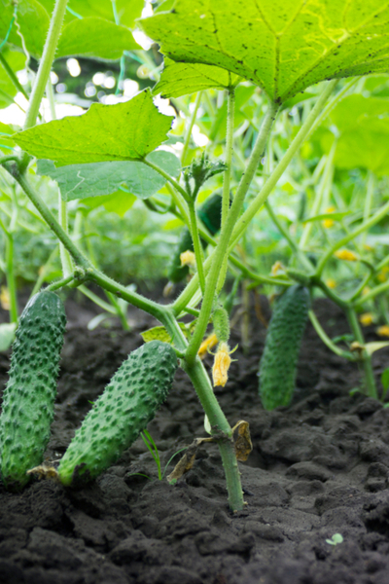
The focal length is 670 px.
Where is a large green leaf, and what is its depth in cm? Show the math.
Position in the image: (99, 134)
Opposite edges: (21, 146), (171, 121)
Span in the image = √((171 − 21)² + (146 − 121)²) = 152 px
Physical span ≈ 9.2 cm
Depth = focal length × physical span / span in the image = 670 × 9.2 / 152 = 40.6 cm
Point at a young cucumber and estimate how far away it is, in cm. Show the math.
Position in the image: (120, 413)
Opposite edges: (66, 485), (169, 345)
Span in the image = √((169 − 66)² + (485 − 345)²) = 174 px
Physical span ≈ 10.4 cm
Depth = focal length × physical span / span in the image = 670 × 10.4 / 174 = 40.0 cm
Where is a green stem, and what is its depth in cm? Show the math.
Position in the image: (228, 233)
Opposite edges: (189, 365), (270, 102)
Span in the image = √((270 − 189)² + (365 − 102)²) = 275 px
Physical span ≈ 16.3 cm
Depth = focal length × physical span / span in the image = 670 × 16.3 / 275 = 39.7 cm
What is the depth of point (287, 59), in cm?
38.8
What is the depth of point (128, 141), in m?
0.417
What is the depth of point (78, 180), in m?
0.468
